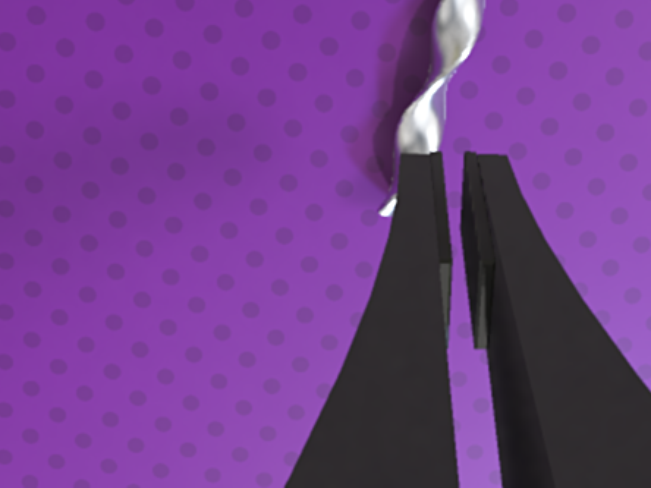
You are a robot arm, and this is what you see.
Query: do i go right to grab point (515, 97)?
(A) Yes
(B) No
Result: (A) Yes
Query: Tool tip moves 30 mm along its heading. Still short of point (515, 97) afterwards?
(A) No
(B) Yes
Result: (B) Yes
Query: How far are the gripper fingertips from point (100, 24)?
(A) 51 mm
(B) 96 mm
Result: (B) 96 mm
